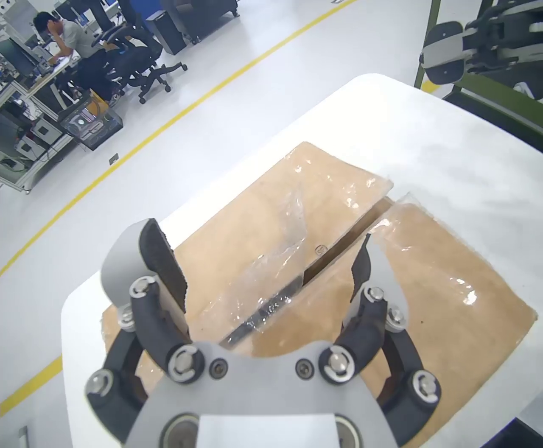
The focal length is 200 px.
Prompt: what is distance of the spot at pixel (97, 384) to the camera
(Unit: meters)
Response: 0.064

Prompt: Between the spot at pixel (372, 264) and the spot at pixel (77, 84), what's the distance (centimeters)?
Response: 348.9

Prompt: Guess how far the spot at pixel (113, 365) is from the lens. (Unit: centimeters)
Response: 7.3

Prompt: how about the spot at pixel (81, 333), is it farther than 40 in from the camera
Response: No

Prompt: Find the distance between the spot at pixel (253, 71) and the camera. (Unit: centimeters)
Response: 182.2

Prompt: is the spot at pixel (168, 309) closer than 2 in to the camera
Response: No

